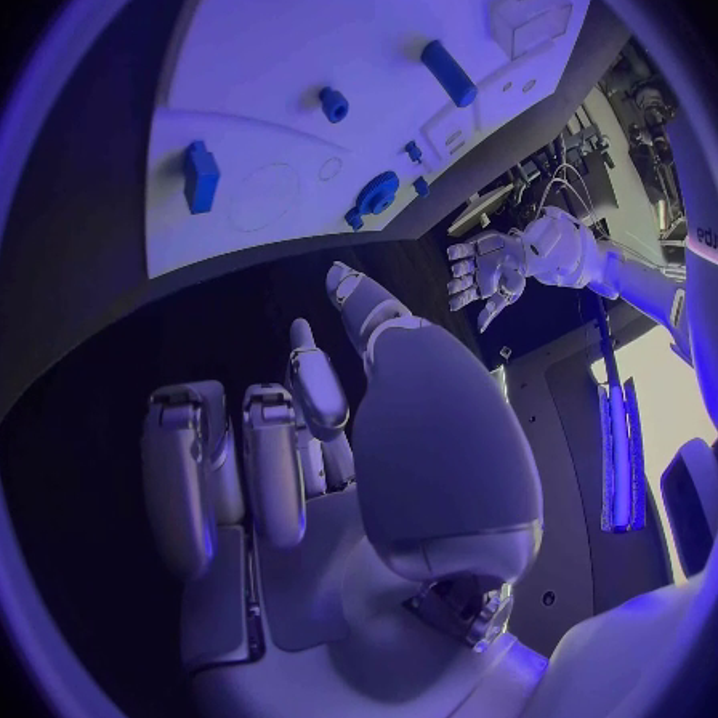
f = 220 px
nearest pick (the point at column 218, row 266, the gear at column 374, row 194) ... The point at column 218, row 266
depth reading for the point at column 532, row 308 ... 2.18 m
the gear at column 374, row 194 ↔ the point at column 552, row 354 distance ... 2.87 m
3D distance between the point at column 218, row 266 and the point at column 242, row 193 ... 0.08 m
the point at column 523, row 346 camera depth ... 2.36 m
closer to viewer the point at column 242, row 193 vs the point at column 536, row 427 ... The point at column 242, row 193
